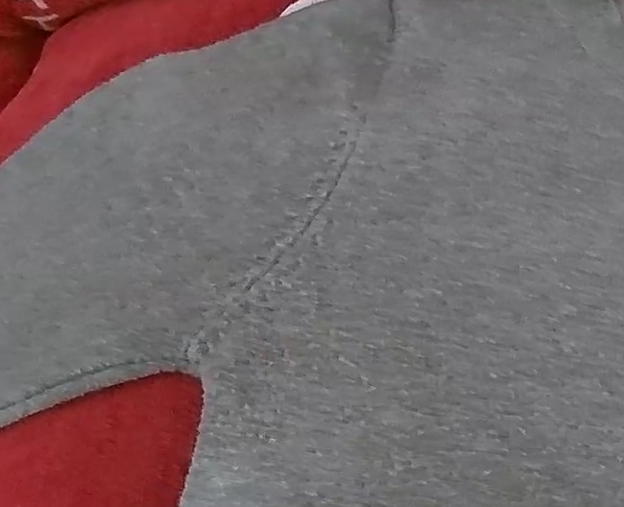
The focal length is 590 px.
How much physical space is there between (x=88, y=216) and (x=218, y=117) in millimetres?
64

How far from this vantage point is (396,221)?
0.202 m

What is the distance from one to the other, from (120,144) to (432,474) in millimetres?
179

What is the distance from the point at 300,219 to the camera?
204 millimetres

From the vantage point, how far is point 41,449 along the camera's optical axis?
0.193 metres

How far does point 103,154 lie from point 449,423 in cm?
17.6

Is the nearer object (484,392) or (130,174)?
(484,392)

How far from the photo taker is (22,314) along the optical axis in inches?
8.54

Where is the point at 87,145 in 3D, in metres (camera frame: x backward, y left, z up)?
(-0.245, 0.097, 0.052)

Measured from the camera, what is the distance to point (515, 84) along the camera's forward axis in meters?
0.231

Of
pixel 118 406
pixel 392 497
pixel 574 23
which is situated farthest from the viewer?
pixel 574 23

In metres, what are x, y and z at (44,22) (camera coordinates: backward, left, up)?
(-0.322, 0.162, 0.152)

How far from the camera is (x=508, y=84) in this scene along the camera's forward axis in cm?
23.1

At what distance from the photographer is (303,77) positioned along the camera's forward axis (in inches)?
9.36

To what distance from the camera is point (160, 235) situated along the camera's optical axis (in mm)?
212

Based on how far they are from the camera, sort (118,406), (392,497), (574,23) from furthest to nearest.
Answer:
(574,23) > (118,406) > (392,497)

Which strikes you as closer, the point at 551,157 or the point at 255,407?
the point at 255,407

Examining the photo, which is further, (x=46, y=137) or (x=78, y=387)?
(x=46, y=137)

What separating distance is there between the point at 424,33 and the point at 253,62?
7.3 cm

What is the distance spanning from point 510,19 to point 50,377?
24.3 centimetres

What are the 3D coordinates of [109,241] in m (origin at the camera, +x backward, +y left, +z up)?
(-0.219, 0.077, 0.007)

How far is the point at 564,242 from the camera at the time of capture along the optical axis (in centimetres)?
19.5

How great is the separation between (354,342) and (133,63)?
185 millimetres
